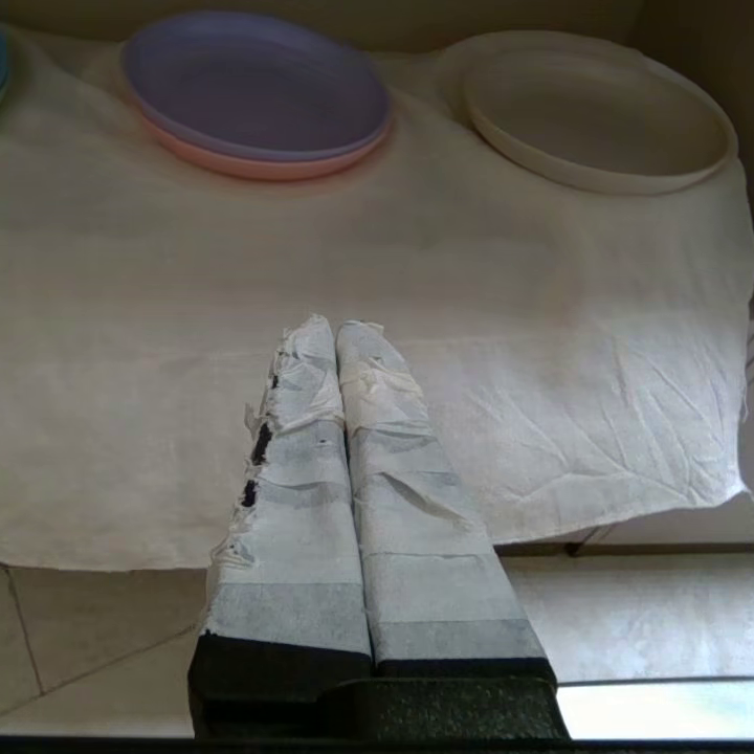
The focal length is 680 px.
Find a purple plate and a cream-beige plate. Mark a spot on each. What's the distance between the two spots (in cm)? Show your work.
Purple plate: at (264, 92), depth ≈ 51.5 cm
Cream-beige plate: at (599, 118), depth ≈ 54.4 cm
Gap in the image plane ≈ 26.9 cm
Depth gap = 54.4 − 51.5 = 2.9 cm
Total distance = √(gap in the image plane² + depth gap²) = √(26.9² + 2.9²) = 27.1 cm
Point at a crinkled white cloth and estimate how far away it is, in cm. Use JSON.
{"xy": [4, 302], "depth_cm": 42.5}
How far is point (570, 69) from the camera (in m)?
0.59
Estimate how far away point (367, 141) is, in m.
0.47
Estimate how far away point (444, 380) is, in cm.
47.8
